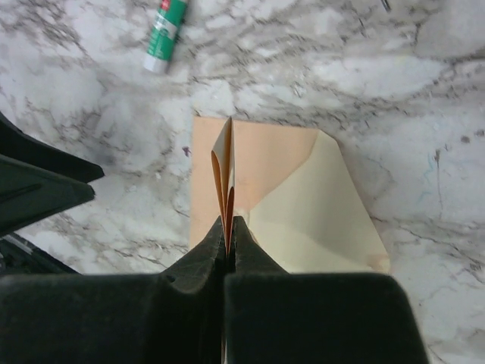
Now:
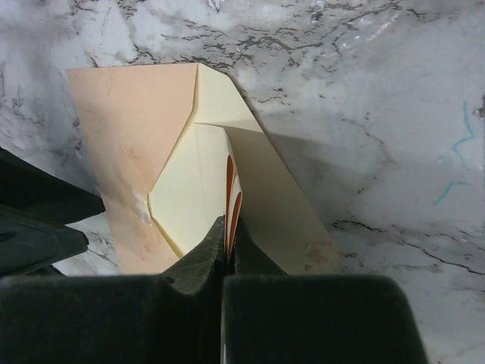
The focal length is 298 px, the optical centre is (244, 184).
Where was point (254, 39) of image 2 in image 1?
[320, 114]
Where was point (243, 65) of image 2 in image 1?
[312, 126]
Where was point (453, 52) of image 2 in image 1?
[422, 131]
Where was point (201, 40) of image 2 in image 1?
[286, 110]
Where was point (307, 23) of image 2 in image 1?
[352, 110]
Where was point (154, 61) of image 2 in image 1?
[249, 118]
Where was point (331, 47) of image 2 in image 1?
[364, 122]
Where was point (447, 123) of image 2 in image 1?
[421, 163]
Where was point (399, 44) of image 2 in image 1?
[398, 125]
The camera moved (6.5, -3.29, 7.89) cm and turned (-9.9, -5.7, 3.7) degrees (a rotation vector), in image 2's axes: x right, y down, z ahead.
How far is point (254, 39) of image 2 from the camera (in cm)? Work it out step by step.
Same point in image 1: (320, 114)
Lens distortion: small
Without the rotation = (320, 114) rotated by (9.9, 5.7, -3.7) degrees = (351, 47)
Disparity in x = 351 - 254 = 97 px
Pixels from centre = 351 - 244 = 107 px
Depth = (focal length * move right - pixels from centre * move ahead) / disparity = (298 * 6.5 - 107 * 7.89) / 97 = (1937 - 844.23) / 97 = 1092.77 / 97 = 11.3 cm
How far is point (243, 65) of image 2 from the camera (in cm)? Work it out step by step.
Same point in image 1: (312, 126)
Lens distortion: small
Without the rotation = (312, 126) rotated by (9.9, 5.7, -3.7) degrees = (343, 62)
Disparity in x = 343 - 243 = 100 px
Pixels from centre = 343 - 244 = 99 px
Depth = (focal length * move right - pixels from centre * move ahead) / disparity = (298 * 6.5 - 99 * 7.89) / 100 = (1937 - 781.11) / 100 = 1155.89 / 100 = 11.6 cm
